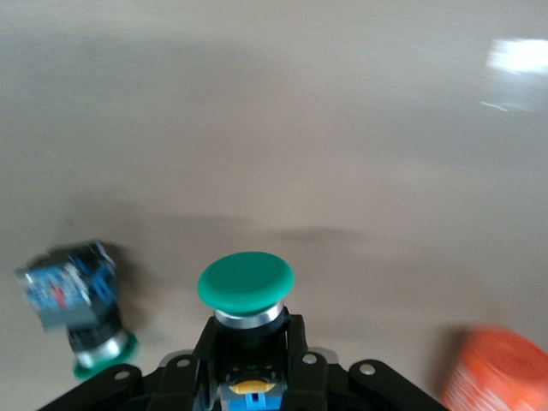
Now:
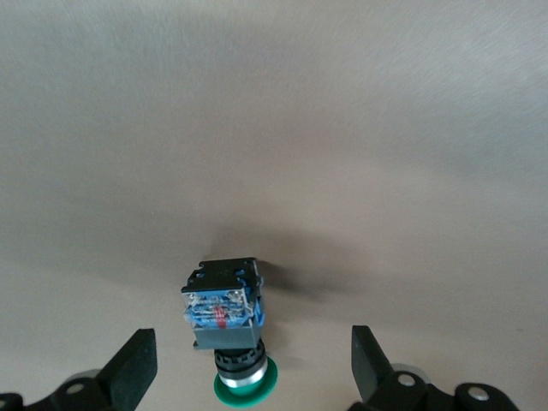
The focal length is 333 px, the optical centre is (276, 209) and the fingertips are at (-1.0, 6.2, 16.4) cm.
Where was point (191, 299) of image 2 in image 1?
[25, 280]
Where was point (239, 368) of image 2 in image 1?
[89, 344]
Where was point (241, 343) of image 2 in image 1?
[83, 320]
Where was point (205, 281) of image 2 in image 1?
[41, 262]
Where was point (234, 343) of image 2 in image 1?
[76, 320]
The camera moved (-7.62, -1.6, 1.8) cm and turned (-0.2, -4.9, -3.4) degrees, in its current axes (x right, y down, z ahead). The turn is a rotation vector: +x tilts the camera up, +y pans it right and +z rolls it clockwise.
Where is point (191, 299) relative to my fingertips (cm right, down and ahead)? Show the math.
Match in image 1: (25, 280)
Lens distortion: small
Corrected for the turn = (25, 280) rotated by (0.2, 4.9, 3.4) degrees = (64, 261)
Disparity in x = 64 - 191 = -127 px
Pixels from centre = 64 - 276 = -212 px
Depth = (focal length * move right - pixels from centre * move ahead) / disparity = (333 * (-7.62) - (-212) * 1.8) / (-127) = (-2537.46 - (-381.6)) / (-127) = -2155.86 / (-127) = 17.0 cm
Right of the camera = (x - centre x) * depth / focal length = (191 - 276) * 17.0 / 333 = -4.3 cm
Down from the camera = (y - centre y) * depth / focal length = (299 - 209) * 17.0 / 333 = 4.6 cm
Offset = (right, down, depth) - fingertips = (-4.3, 4.6, 17.0) - (-1.0, 6.2, 16.4) = (-3.3, -1.6, 0.6) cm
Would closing now pinch that exact spot? maybe
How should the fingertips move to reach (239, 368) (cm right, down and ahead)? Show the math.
Match in image 1: (89, 344)
Lens distortion: small
Corrected for the turn = (89, 344) rotated by (0.2, 4.9, 3.4) degrees = (118, 327)
Disparity in x = 118 - 239 = -121 px
Pixels from centre = 118 - 276 = -158 px
Depth = (focal length * move right - pixels from centre * move ahead) / disparity = (333 * (-7.62) - (-158) * 1.8) / (-121) = (-2537.46 - (-284.4)) / (-121) = -2253.06 / (-121) = 18.6 cm
Right of the camera = (x - centre x) * depth / focal length = (239 - 276) * 18.6 / 333 = -2.1 cm
Down from the camera = (y - centre y) * depth / focal length = (368 - 209) * 18.6 / 333 = 8.9 cm
Offset = (right, down, depth) - fingertips = (-2.1, 8.9, 18.6) - (-1.0, 6.2, 16.4) = (-1.1, 2.7, 2.2) cm
Would closing now pinch that exact spot? no
